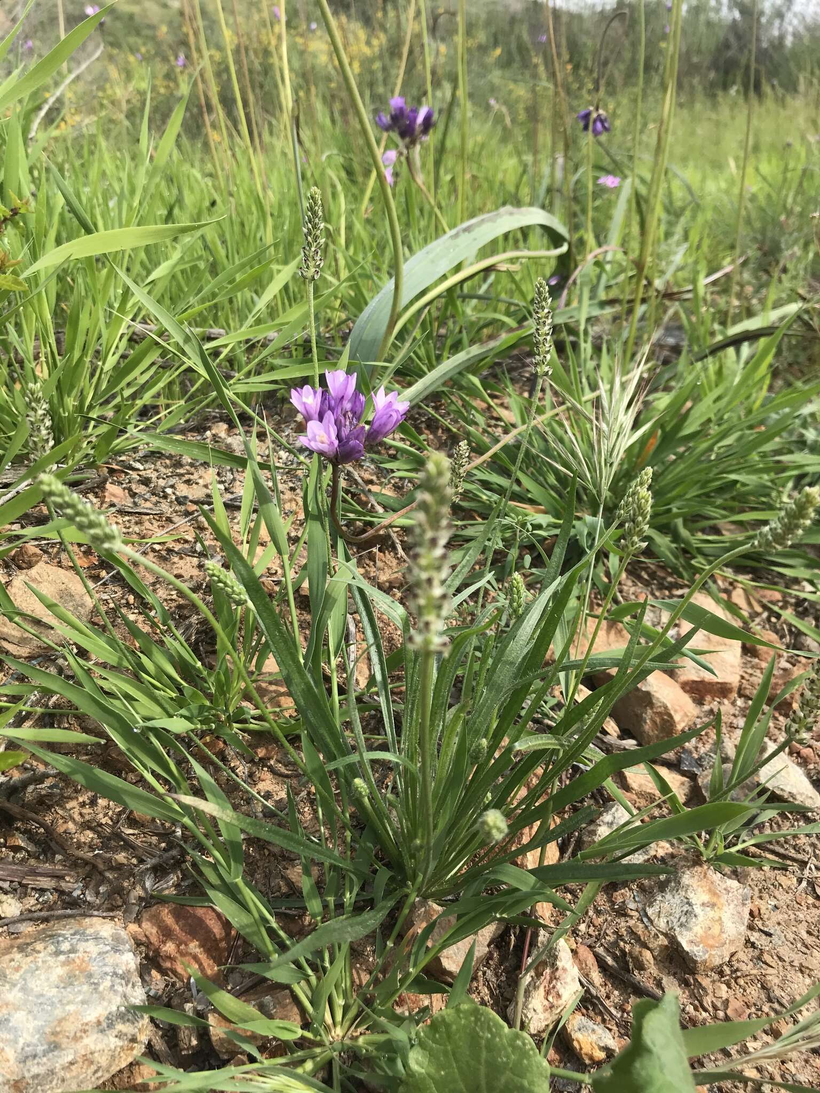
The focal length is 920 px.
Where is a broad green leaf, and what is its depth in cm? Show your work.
Location: (440, 267)
Edges: (350, 334), (534, 208)
Size in the image = √((534 - 350)² + (334 - 208)²) = 223 px
Real size ≈ 12.5 cm
Depth = focal length · real size / size in the image = 920 · 12.5 / 223 = 51.6 cm
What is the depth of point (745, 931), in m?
0.361
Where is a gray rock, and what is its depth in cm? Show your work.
Location: (702, 915)
Edges: (669, 880), (735, 952)
Size in the image = √((735 - 669)² + (952 - 880)²) = 98 px
Real size ≈ 3.8 cm
Depth = focal length · real size / size in the image = 920 · 3.8 / 98 = 35.7 cm
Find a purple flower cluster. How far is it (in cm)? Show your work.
Location: (345, 417)
Edges: (299, 411), (403, 419)
Size in the image = √((403 - 299)² + (419 - 411)²) = 104 px
Real size ≈ 3.9 cm
Depth = focal length · real size / size in the image = 920 · 3.9 / 104 = 34.5 cm
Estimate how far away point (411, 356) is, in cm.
56.5
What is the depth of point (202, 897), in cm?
32.9
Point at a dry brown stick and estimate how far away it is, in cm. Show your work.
Location: (625, 975)
Edges: (593, 951), (659, 1000)
Size in the image = √((659 - 593)² + (1000 - 951)²) = 82 px
Real size ≈ 3.1 cm
Depth = focal length · real size / size in the image = 920 · 3.1 / 82 = 34.8 cm
